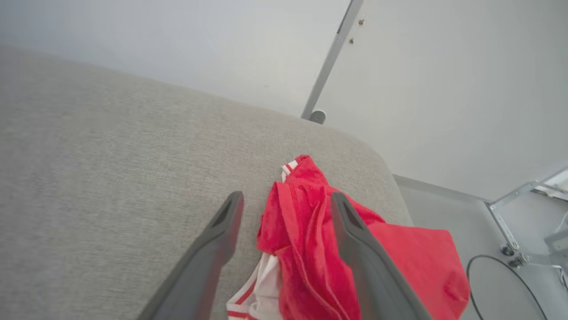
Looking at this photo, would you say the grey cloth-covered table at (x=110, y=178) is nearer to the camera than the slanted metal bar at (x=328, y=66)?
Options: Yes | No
Yes
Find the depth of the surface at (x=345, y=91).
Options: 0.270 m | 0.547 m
0.547 m
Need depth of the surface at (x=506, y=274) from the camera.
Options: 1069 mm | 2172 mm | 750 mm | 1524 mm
750 mm
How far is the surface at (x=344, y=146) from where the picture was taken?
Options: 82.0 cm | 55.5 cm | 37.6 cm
37.6 cm
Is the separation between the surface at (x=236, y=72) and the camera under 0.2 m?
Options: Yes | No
No
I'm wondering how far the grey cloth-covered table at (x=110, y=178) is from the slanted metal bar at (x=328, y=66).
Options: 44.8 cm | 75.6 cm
44.8 cm
